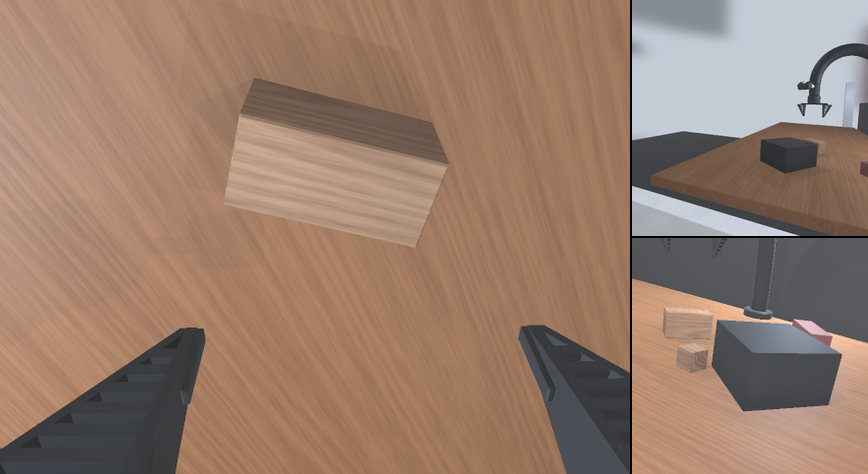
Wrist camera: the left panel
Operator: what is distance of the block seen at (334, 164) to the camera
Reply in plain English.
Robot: Somewhere near 9.9 inches.
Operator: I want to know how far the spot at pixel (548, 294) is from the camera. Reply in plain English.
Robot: Somewhere near 13.9 inches.
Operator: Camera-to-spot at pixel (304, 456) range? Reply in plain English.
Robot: Estimated at 17.4 inches.
